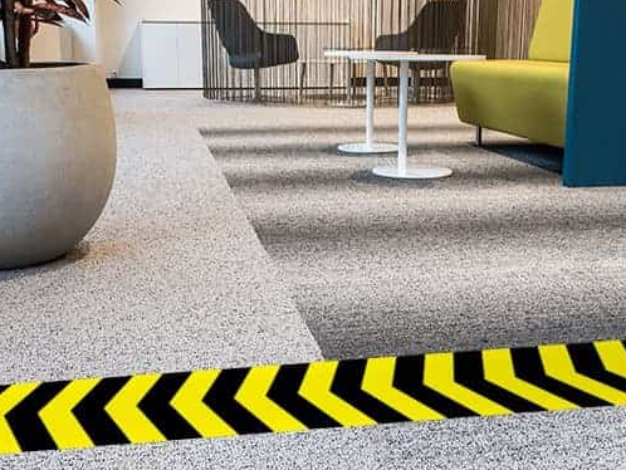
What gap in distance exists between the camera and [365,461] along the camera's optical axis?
1.40 metres

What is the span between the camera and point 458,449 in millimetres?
1433

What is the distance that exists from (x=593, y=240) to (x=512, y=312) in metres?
0.83

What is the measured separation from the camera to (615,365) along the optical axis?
1765mm

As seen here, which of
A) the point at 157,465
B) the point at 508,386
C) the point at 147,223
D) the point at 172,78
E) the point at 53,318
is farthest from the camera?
the point at 172,78

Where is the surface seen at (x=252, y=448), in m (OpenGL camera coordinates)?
(-0.09, -0.33, -1.46)

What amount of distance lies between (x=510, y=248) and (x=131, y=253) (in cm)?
110

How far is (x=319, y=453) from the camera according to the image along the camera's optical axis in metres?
1.43

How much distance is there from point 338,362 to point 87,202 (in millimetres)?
977

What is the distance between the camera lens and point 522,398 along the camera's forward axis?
1.61m

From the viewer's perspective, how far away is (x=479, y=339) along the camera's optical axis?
1920mm

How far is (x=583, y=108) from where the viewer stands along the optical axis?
3.59 m

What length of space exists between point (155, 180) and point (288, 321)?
2.00 metres

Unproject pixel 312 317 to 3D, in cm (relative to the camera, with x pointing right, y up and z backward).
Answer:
(0, -19, -208)

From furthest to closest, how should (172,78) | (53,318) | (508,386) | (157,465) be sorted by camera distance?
(172,78)
(53,318)
(508,386)
(157,465)

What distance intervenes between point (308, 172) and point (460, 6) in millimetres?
4095

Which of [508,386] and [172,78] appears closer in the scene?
[508,386]

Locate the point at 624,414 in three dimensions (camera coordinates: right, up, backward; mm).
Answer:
(538, -311, -1549)

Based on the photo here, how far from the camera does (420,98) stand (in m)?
8.03

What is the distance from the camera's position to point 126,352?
1869mm

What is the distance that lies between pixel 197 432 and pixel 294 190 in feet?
7.42

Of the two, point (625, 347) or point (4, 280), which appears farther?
point (4, 280)

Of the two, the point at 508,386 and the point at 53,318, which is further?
the point at 53,318
